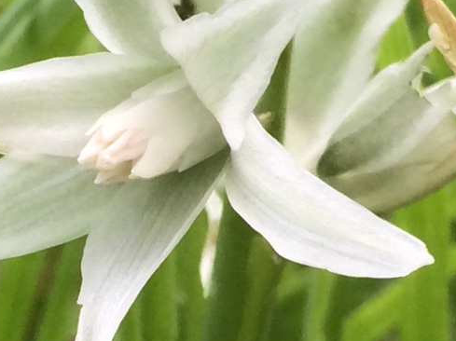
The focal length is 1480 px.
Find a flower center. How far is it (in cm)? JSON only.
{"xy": [152, 133], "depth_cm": 11.1}
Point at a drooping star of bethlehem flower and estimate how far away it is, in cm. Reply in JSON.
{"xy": [135, 108], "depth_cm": 11.1}
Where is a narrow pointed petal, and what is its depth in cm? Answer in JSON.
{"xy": [20, 103], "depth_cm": 11.1}
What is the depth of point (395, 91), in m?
0.12
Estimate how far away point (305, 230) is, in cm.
10.1
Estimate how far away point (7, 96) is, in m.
0.11
